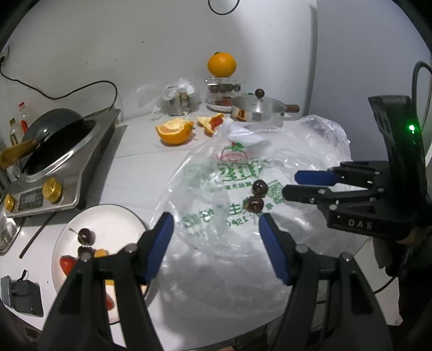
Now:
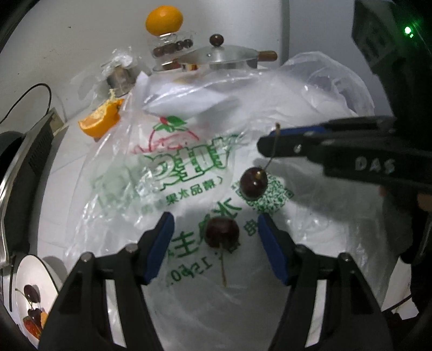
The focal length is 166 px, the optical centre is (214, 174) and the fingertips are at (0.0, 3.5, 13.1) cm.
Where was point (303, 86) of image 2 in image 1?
[306, 134]
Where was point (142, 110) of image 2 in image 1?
[225, 136]
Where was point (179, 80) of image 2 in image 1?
[245, 127]
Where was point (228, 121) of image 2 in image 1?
[263, 152]
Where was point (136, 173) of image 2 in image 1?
[208, 170]
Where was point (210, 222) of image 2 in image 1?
[249, 200]
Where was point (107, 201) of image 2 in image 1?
[188, 183]
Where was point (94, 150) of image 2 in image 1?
[193, 150]
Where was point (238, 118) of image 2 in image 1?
[268, 151]
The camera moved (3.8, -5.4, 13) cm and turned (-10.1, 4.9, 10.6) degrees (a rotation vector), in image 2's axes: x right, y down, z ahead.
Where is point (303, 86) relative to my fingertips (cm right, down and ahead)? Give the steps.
Match in image 1: (306, 134)
Lens distortion: noticeable, but triangulation still works here
Without the rotation = (306, 134) rotated by (10.1, -4.9, -10.6) degrees = (282, 88)
Disparity in x = 282 - 303 = -21 px
Pixels from centre = 282 - 214 = 68 px
Depth = (focal length · move right - pixels from centre · move ahead) / disparity = (166 · 3.8 - 68 · 13) / (-21) = (630.8 - 884) / (-21) = -253.2 / (-21) = 12.1 cm
Right of the camera ≈ 8.2 cm
Down from the camera ≈ -8.2 cm
Offset = (right, down, depth) - fingertips = (8.2, -8.2, 12.1) - (0.0, 3.5, 13.1) = (8.2, -11.7, -1.0) cm
Between the fingers? no
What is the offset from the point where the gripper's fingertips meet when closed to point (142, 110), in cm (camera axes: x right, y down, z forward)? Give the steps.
Match in image 1: (225, 136)
Lens distortion: too large to triangulate
Estimated depth ≈ 12.0 cm
Right of the camera ≈ -5.9 cm
Down from the camera ≈ -5.2 cm
Offset = (right, down, depth) - fingertips = (-5.9, -5.2, 12.0) - (0.0, 3.5, 13.1) = (-5.9, -8.7, -1.1) cm
Between the fingers? no
